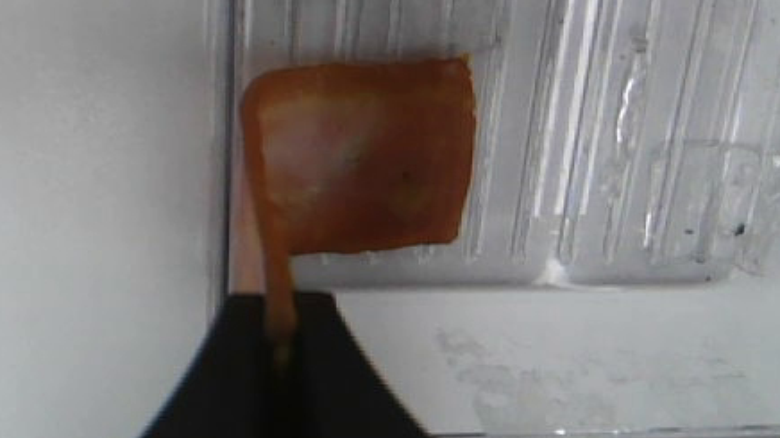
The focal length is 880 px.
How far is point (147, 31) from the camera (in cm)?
17.8
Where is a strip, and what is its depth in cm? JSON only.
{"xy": [360, 165], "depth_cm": 18.7}
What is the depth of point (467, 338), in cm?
19.1
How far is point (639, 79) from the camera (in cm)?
19.2
